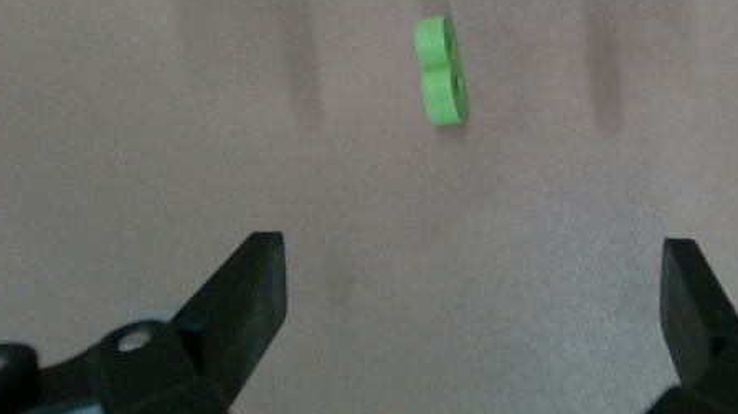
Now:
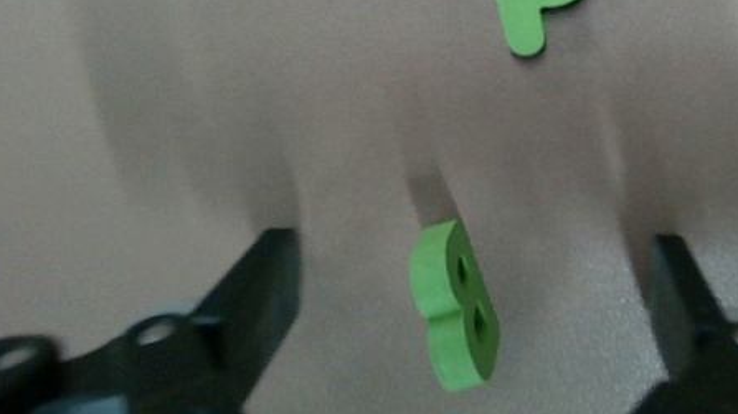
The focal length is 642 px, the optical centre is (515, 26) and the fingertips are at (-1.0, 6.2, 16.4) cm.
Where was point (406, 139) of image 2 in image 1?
out of view
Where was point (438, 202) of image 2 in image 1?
[437, 1]
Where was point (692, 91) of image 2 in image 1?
out of view
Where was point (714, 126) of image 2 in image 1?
out of view
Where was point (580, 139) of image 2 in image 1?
out of view
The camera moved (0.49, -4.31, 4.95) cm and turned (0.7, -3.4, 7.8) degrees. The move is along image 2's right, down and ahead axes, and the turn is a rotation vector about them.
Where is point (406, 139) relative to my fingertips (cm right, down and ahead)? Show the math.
In image 1: out of view, so can't triangulate
Estimated depth ≈ 14.9 cm
Right of the camera = (x - centre x) * depth / focal length = (406 - 515) * 14.9 / 642 = -2.5 cm
Down from the camera = (y - centre y) * depth / focal length = (139 - 26) * 14.9 / 642 = 2.6 cm
Offset = (right, down, depth) - fingertips = (-2.5, 2.6, 14.9) - (-1.0, 6.2, 16.4) = (-1.5, -3.6, -1.5) cm
Between the fingers? no
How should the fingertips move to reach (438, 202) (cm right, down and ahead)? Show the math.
In image 1: (437, 1)
Lens distortion: small
Without the rotation = (437, 1) rotated by (-0.7, 3.4, -7.8) degrees = (473, 17)
Shift in y = 17 - 202 = -185 px
Pixels from centre = 17 - 26 = -9 px
Depth = (focal length * move down - pixels from centre * move ahead) / shift = (642 * (-4.31) - (-9) * 4.95) / (-185) = (-2767.02 - (-44.55)) / (-185) = -2722.47 / (-185) = 14.7 cm
Right of the camera = (x - centre x) * depth / focal length = (438 - 515) * 14.7 / 642 = -1.8 cm
Down from the camera = (y - centre y) * depth / focal length = (202 - 26) * 14.7 / 642 = 4.0 cm
Offset = (right, down, depth) - fingertips = (-1.8, 4.0, 14.7) - (-1.0, 6.2, 16.4) = (-0.8, -2.2, -1.7) cm
Between the fingers? no
